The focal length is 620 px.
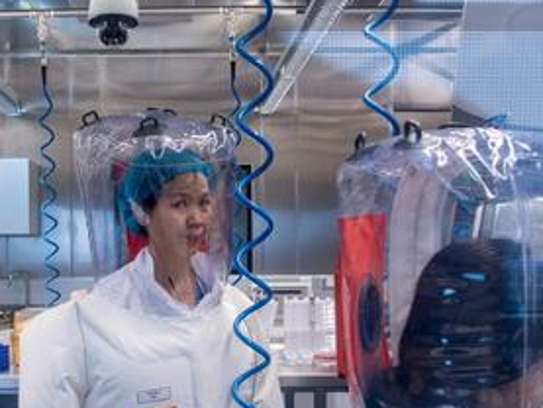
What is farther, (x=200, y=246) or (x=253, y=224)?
(x=253, y=224)

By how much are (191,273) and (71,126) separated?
3556 millimetres

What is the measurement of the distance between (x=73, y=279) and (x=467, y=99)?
3536 millimetres

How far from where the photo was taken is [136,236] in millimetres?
1467

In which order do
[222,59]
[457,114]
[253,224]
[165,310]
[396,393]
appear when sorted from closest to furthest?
[396,393], [165,310], [457,114], [253,224], [222,59]

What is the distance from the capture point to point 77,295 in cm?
139

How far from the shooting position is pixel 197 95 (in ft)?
15.5

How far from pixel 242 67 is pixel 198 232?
3.66 m

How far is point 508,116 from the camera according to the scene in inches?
57.2

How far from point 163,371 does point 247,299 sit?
318 mm

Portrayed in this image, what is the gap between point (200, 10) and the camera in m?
3.94

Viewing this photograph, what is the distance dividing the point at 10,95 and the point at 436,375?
4049 mm

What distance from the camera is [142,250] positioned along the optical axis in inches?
56.5

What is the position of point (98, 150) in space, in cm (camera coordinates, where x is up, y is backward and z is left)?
(13, -148, 42)

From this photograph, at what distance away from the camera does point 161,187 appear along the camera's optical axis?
1.34m

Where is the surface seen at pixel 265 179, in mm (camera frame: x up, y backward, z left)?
(184, -4795, 60)

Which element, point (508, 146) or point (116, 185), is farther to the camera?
point (116, 185)

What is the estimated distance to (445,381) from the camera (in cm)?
71

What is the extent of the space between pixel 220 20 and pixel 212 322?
367cm

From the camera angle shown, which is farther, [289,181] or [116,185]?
[289,181]

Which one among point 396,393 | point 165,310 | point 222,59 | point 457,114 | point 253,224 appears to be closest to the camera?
point 396,393

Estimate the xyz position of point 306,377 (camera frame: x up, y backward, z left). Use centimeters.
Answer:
(-61, -218, -12)

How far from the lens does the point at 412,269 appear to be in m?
0.76
